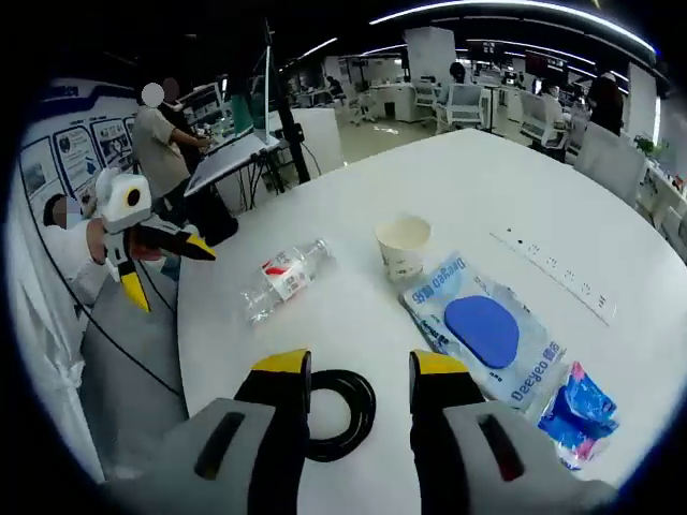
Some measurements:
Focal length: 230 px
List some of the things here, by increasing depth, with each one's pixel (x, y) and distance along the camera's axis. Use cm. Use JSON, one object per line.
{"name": "blue white plastic packet", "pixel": [516, 385], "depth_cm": 16.2}
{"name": "black cable coil", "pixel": [356, 392], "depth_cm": 20.8}
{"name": "blue oval object", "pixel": [487, 328], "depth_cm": 22.1}
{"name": "white paper cup", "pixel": [402, 243], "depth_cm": 26.6}
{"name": "clear plastic bottle", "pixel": [291, 270], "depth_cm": 29.7}
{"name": "white office chair", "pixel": [463, 107], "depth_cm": 208.5}
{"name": "white office chair", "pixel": [425, 97], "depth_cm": 296.3}
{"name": "white office chair", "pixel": [359, 105], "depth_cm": 388.8}

